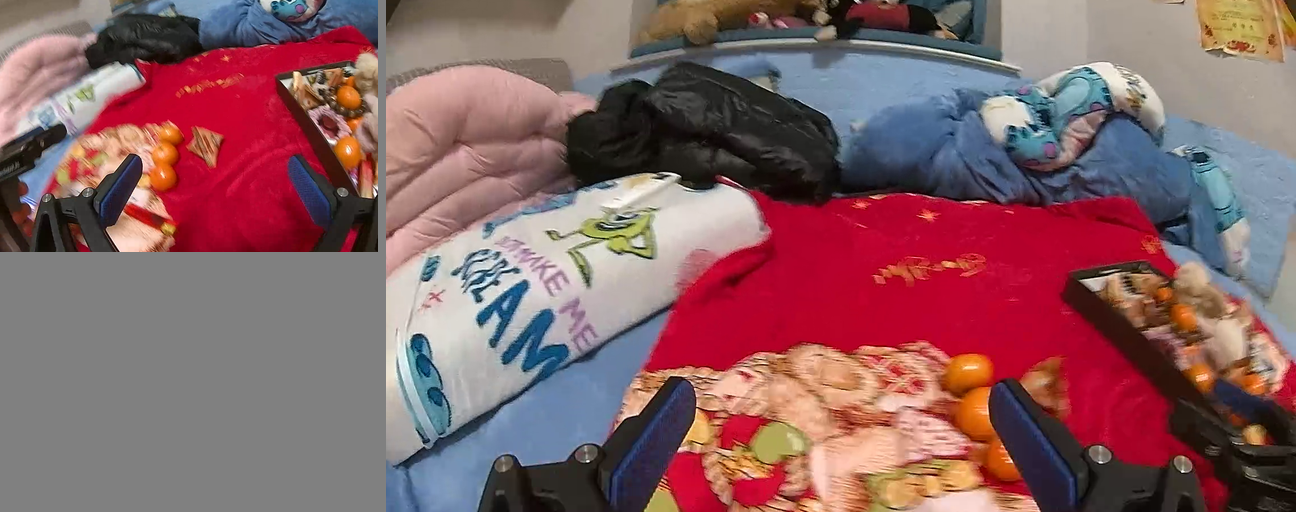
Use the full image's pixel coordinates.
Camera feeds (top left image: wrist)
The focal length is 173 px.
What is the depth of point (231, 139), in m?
0.269
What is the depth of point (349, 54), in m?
0.387
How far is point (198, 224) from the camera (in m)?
0.158
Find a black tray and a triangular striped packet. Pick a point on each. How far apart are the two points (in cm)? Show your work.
Black tray: pixel (297, 106), depth ~ 24.7 cm
Triangular striped packet: pixel (205, 146), depth ~ 23.1 cm
Difference in the image plane ~ 15.1 cm
Depth difference = 24.7 - 23.1 = 1.6 cm
Straight-line distance = sqrt(difference in the image plane**2 + depth difference**2) = sqrt(15.1**2 + 1.6**2) = 15.2 cm
